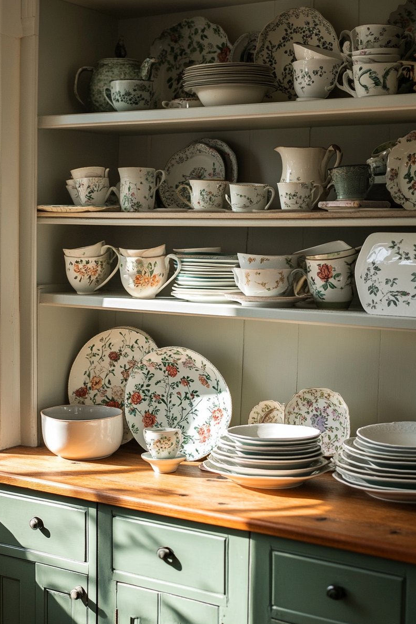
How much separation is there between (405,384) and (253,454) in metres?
0.54

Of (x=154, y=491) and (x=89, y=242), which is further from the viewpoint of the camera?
(x=89, y=242)

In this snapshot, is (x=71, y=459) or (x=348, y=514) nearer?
(x=348, y=514)

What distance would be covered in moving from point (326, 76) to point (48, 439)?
1372 millimetres

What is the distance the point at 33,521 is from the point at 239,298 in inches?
34.8

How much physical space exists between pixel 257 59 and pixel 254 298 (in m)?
0.77

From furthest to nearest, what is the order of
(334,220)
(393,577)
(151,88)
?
(151,88)
(334,220)
(393,577)

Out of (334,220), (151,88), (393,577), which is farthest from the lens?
(151,88)

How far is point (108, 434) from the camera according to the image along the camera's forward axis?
7.58 feet

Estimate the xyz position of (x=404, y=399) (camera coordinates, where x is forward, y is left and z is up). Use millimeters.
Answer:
(2212, -591, -262)

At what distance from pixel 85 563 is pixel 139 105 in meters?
1.39

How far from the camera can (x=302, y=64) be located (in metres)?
2.02

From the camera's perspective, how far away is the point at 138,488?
2.04 m

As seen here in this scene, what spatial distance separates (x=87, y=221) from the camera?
91.8 inches

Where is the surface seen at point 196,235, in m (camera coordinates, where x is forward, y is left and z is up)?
(2.54, 0.04, 0.27)

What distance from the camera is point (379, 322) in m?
1.92

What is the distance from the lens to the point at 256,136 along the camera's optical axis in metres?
2.40

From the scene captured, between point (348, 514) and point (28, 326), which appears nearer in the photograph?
point (348, 514)

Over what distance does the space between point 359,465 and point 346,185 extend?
75 centimetres

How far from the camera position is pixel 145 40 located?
257cm

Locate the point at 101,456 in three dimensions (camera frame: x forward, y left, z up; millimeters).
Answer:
(2333, 338, -461)

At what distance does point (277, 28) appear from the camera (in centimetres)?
225

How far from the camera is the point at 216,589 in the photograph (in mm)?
1892
